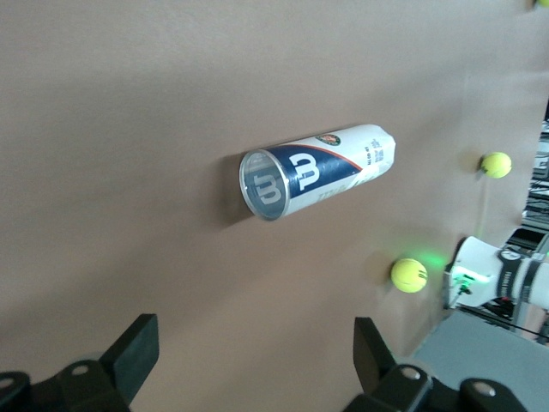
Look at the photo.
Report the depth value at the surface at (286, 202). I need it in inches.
12.7 in
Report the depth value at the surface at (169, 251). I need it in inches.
12.9 in
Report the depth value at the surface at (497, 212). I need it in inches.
43.9 in
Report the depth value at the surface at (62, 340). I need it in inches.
11.0 in
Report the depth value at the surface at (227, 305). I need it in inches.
15.6 in
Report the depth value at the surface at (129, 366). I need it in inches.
4.9 in
